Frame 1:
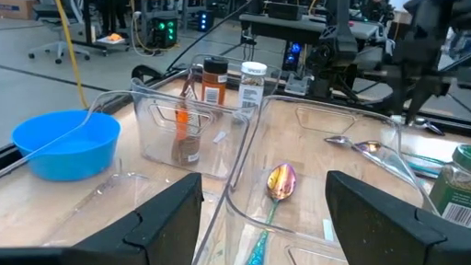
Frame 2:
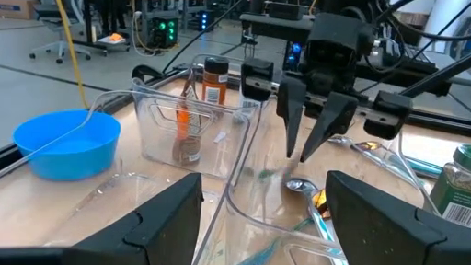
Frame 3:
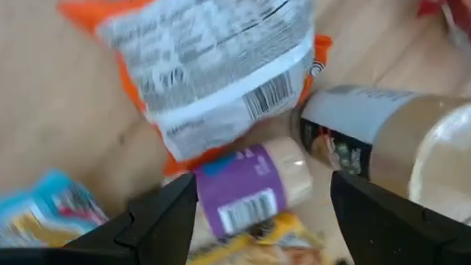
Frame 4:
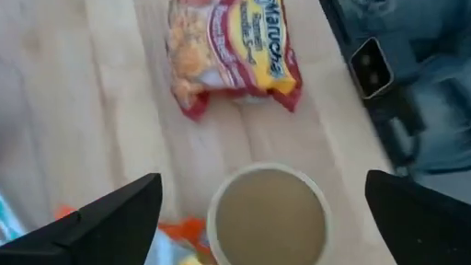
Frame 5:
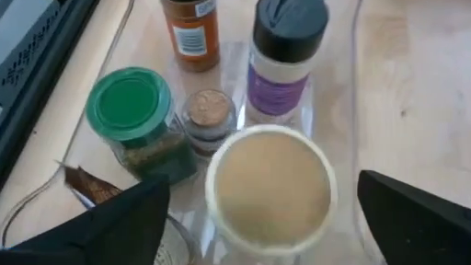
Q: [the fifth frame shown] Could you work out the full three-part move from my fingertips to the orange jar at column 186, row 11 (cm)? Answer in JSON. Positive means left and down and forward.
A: {"left_cm": 4.5, "down_cm": -6.2, "forward_cm": 13.4}
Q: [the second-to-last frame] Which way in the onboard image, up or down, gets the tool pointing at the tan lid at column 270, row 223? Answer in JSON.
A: {"estimate": "down"}
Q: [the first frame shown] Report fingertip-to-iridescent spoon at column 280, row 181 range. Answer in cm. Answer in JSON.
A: {"estimate_cm": 29.3}
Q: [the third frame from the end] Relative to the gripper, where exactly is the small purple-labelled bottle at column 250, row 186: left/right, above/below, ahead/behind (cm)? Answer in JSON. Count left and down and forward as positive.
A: {"left_cm": 0.1, "down_cm": 3.3, "forward_cm": 5.2}
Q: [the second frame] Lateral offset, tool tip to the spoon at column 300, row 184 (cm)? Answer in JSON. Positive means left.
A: {"left_cm": -7.7}
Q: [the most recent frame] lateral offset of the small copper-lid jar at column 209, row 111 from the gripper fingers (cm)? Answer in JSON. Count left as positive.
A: {"left_cm": 2.7}
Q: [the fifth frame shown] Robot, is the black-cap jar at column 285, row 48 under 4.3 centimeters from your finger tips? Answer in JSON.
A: {"estimate": false}
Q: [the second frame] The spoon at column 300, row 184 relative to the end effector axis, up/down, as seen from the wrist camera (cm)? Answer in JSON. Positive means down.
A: {"down_cm": 14.9}
